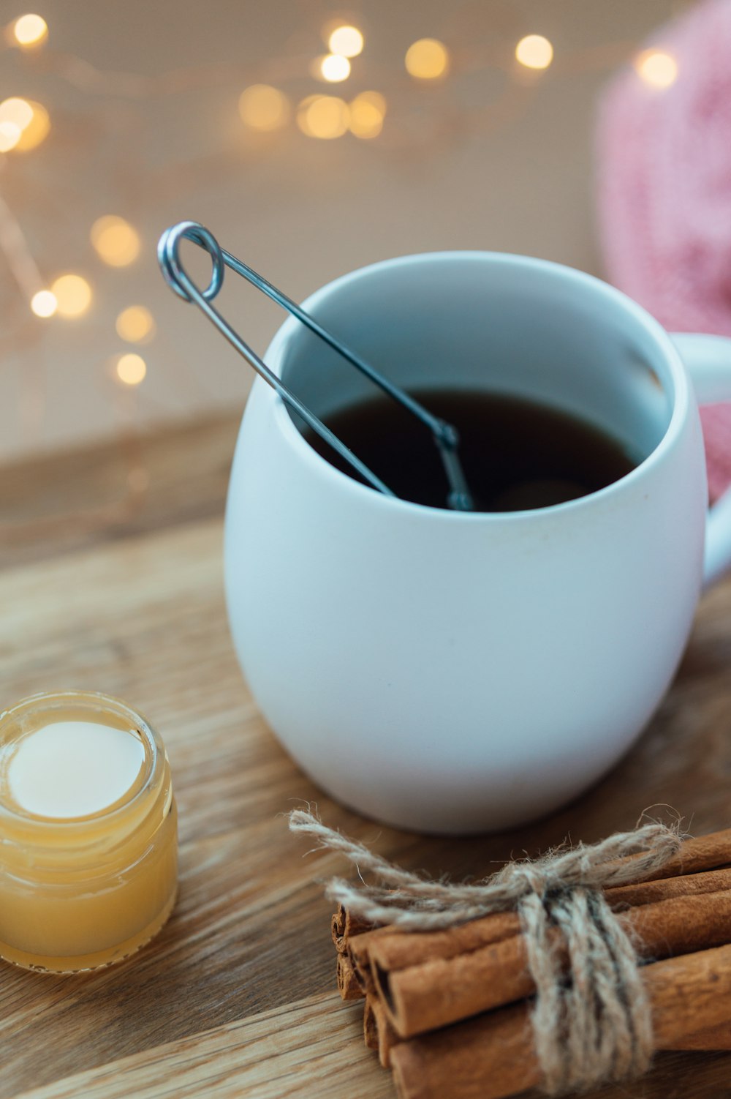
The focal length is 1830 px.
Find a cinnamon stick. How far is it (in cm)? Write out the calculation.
Position in the image: (363, 955)
Edge pixels: (363, 993), (373, 928)
Size in pixels = sqrt((373 - 363)^2 + (993 - 928)^2) = 66 px
True size ≈ 1.1 cm
Depth = focal length * true size / size in pixels = 1830 * 1.1 / 66 = 30.5 cm
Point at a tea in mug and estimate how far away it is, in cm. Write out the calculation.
Position in the image: (486, 448)
Edge pixels: (305, 432), (638, 462)
Size in pixels = sqrt((638 - 305)^2 + (462 - 432)^2) = 334 px
True size ≈ 7.1 cm
Depth = focal length * true size / size in pixels = 1830 * 7.1 / 334 = 38.9 cm
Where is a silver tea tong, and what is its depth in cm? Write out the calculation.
Position in the image: (262, 370)
Edge pixels: (161, 236), (471, 498)
Size in pixels = sqrt((471 - 161)^2 + (498 - 236)^2) = 406 px
True size ≈ 7.6 cm
Depth = focal length * true size / size in pixels = 1830 * 7.6 / 406 = 34.3 cm
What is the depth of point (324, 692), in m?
0.335
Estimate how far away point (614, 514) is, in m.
0.316
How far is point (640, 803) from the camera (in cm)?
37.9
